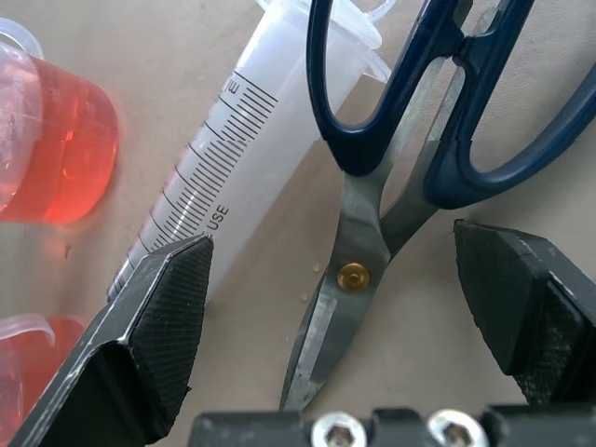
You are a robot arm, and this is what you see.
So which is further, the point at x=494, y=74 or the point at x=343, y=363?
the point at x=343, y=363
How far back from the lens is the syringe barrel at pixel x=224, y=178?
124 millimetres
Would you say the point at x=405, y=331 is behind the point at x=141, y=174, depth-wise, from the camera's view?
no
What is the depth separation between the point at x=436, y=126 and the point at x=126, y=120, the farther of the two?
100 millimetres
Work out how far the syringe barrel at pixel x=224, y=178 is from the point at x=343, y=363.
73 millimetres
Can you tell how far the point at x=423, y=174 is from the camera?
95 millimetres
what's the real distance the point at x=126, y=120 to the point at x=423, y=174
160 millimetres
